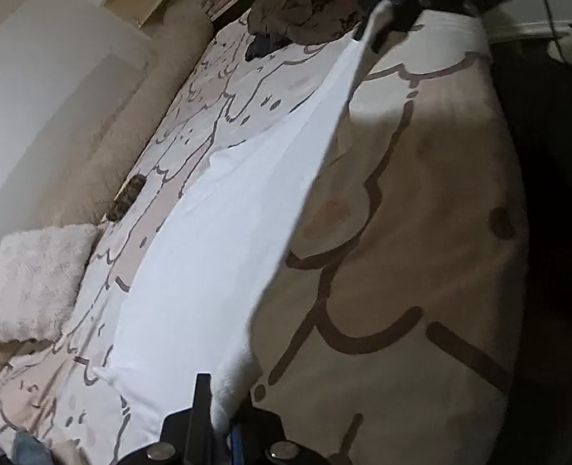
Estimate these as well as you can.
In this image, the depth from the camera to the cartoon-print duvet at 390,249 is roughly 23 cm.
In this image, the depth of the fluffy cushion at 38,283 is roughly 76 cm.
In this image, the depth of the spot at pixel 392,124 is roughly 31 cm.
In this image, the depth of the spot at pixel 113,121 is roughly 123 cm.
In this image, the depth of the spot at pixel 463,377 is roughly 15 cm.
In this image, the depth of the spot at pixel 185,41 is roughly 138 cm.
